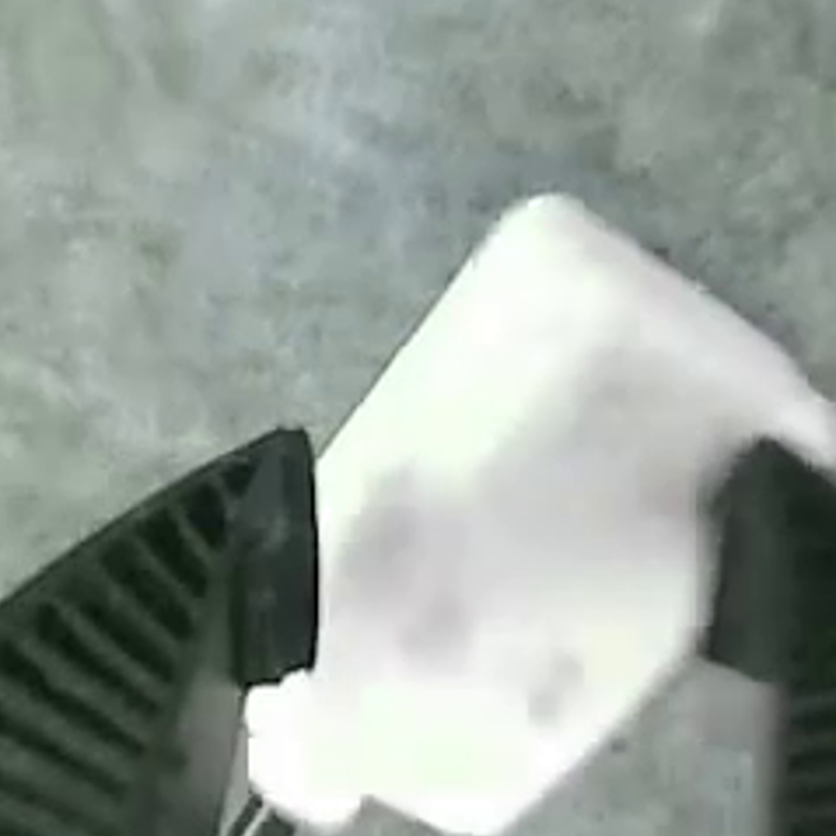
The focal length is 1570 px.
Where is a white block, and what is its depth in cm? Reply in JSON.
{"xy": [505, 568], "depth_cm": 13.9}
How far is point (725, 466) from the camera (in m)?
0.14
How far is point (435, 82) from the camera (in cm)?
14.0
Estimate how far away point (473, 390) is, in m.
0.14
